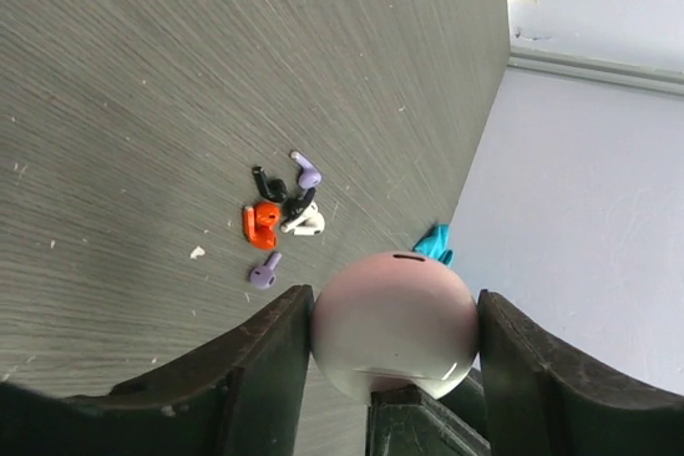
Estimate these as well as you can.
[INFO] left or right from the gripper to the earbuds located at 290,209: Left.
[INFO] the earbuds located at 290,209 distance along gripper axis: 15.1 centimetres.
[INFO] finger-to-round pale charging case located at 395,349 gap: 2.0 centimetres.
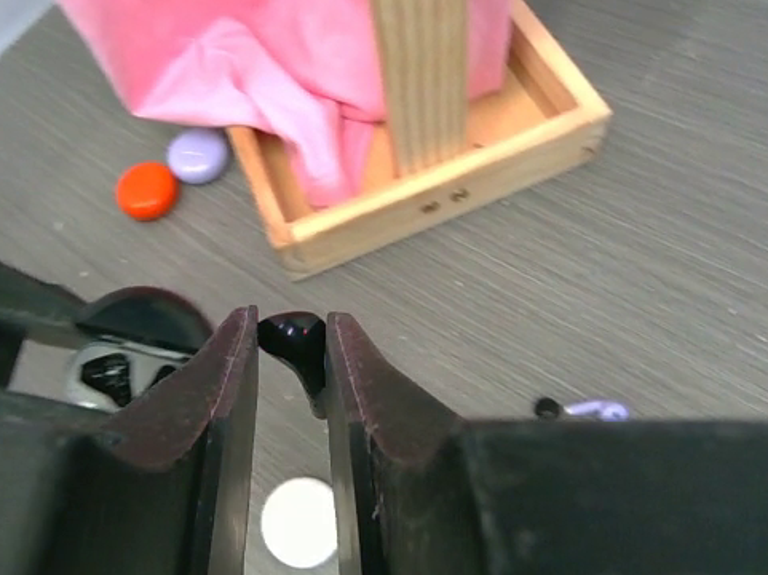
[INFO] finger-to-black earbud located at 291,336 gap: 1.2 centimetres.
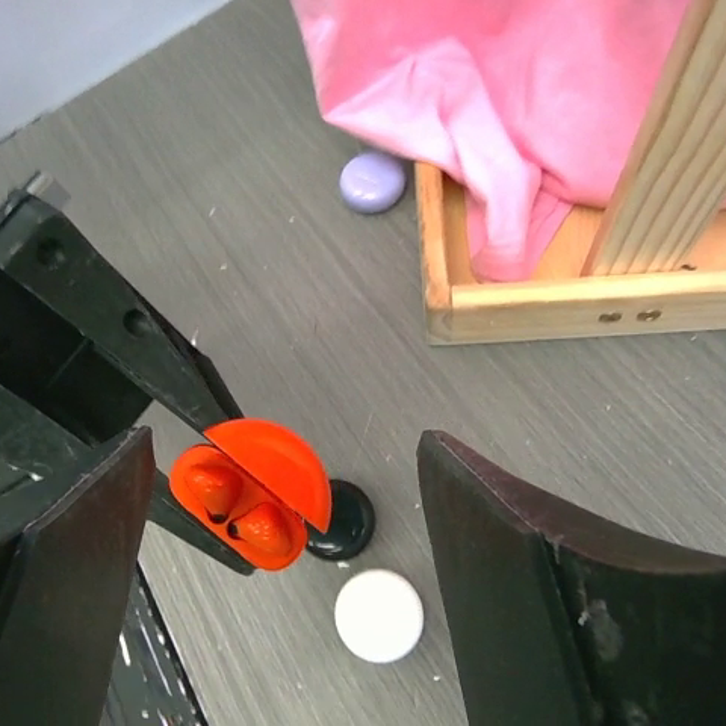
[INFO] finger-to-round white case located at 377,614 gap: 22.0 centimetres.
